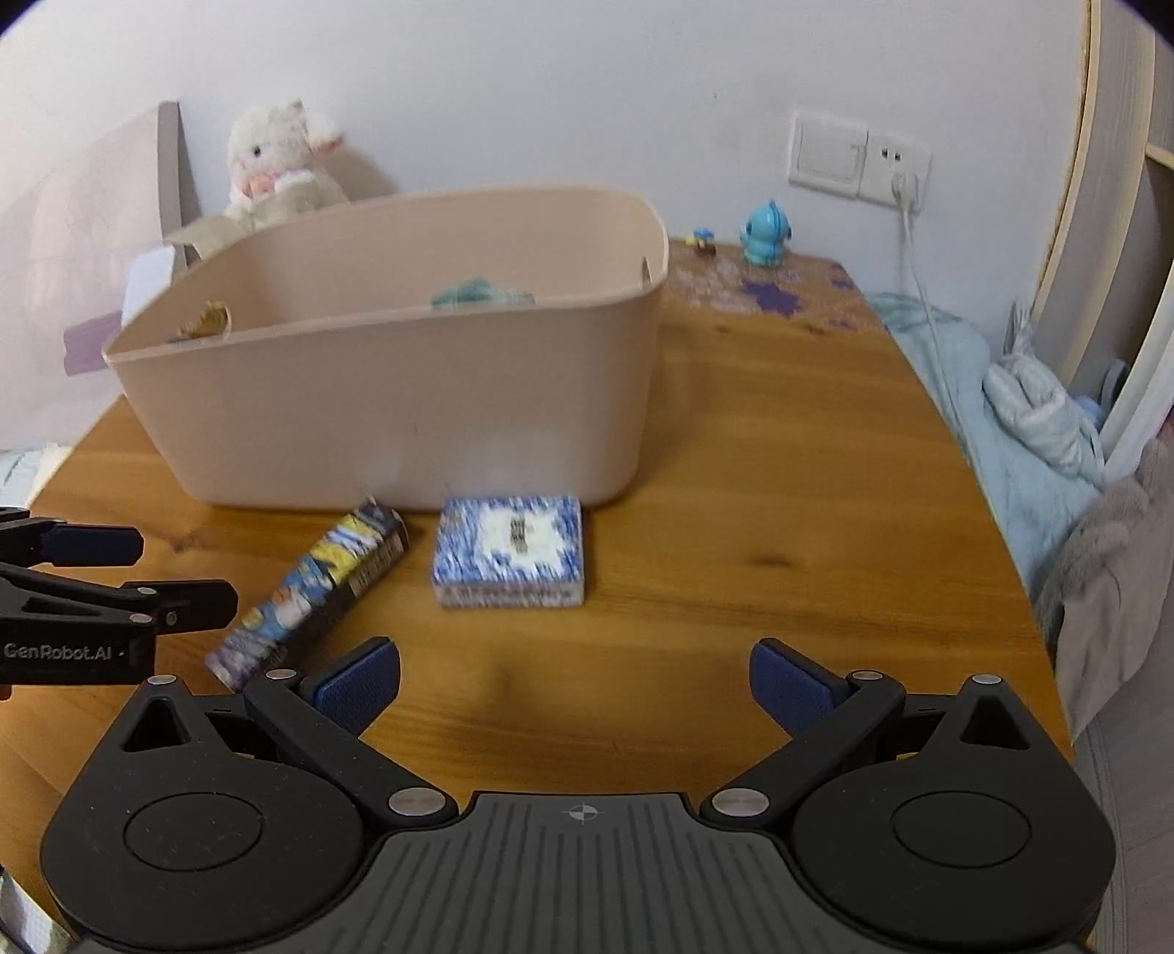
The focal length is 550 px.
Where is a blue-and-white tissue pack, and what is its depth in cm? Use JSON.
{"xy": [503, 551], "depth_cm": 22.9}
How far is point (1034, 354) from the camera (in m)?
0.53
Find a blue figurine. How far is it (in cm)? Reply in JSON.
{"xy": [764, 236], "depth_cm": 49.2}
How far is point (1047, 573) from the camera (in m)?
0.37
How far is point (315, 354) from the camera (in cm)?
18.4
